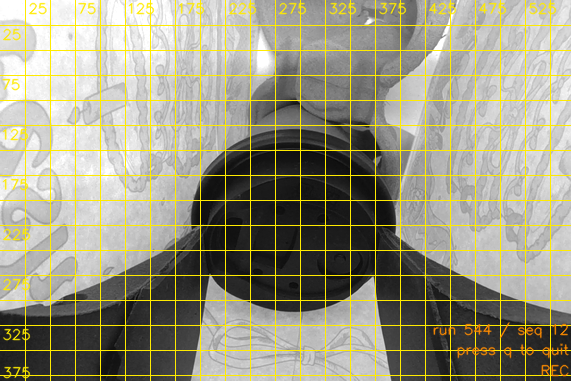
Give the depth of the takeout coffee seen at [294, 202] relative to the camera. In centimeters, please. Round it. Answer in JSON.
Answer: {"value_cm": 13}
